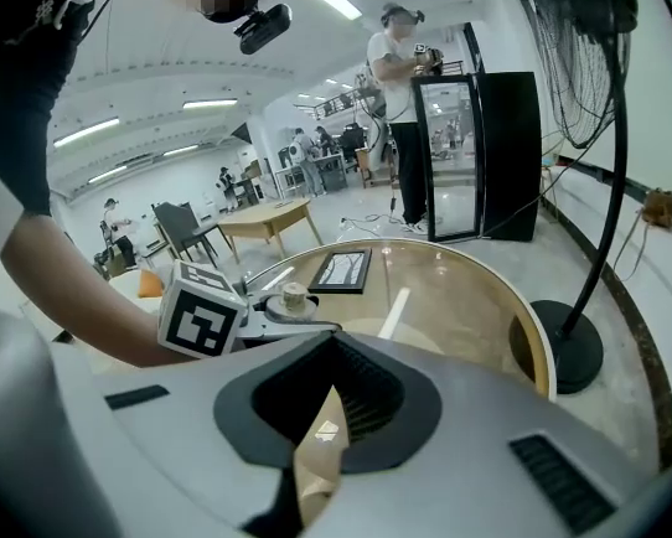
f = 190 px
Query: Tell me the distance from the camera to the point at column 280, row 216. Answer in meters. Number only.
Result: 1.125
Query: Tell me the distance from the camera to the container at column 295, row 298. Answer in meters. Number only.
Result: 0.230
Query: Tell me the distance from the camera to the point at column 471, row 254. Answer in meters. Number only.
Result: 1.021
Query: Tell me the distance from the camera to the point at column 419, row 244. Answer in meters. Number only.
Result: 0.423
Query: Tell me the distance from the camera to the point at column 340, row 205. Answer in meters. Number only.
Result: 2.685
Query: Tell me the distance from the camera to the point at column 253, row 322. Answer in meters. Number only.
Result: 0.192
